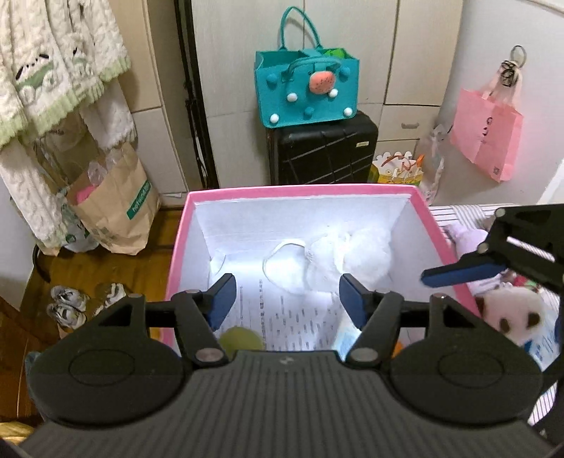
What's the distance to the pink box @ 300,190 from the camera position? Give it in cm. 22.4 cm
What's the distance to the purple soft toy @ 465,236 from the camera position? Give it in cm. 29.3 cm
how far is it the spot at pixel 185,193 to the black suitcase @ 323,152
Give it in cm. 73.6 cm
